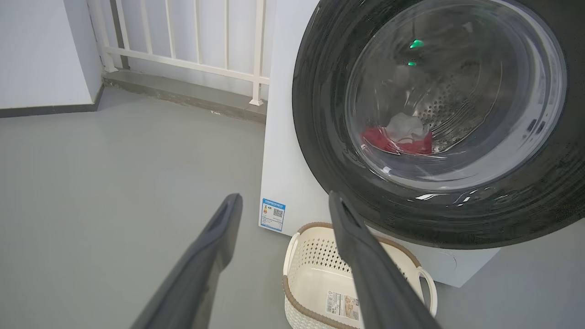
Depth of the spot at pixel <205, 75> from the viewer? Somewhere near 124.5 cm.
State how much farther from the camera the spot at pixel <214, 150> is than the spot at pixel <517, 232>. Depth difference is 59.9 cm.
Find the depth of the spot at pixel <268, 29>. That's 98.8 cm.
